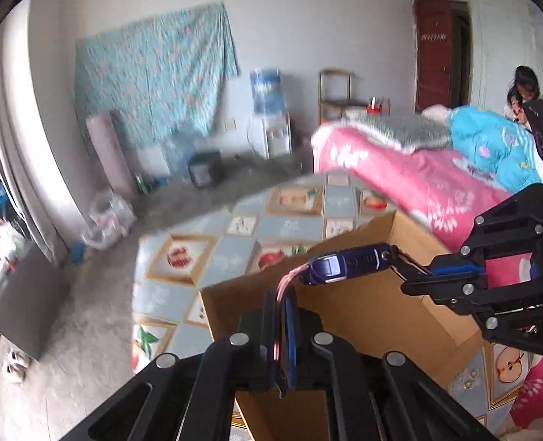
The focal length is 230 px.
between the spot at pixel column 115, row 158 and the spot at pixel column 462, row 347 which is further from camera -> The spot at pixel column 115, row 158 is further.
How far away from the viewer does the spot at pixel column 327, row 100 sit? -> It's roughly 1958 mm from the lens.
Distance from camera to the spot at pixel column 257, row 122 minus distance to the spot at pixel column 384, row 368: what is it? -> Just about 1756 mm.
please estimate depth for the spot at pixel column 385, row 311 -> Roughly 306 mm from the viewpoint.
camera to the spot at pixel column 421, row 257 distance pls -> About 284 mm.
